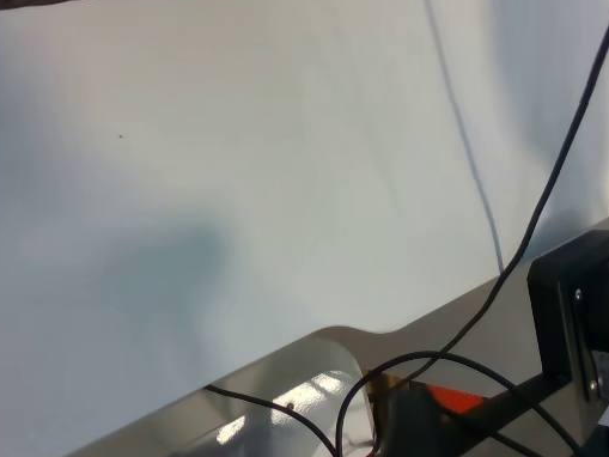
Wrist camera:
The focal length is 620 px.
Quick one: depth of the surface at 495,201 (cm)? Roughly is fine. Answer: 39
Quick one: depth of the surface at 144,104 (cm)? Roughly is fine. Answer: 26
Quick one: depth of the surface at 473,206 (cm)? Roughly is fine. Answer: 38
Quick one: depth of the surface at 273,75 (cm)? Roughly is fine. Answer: 29
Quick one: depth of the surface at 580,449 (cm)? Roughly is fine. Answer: 38
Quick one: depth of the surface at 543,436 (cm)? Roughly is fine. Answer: 37
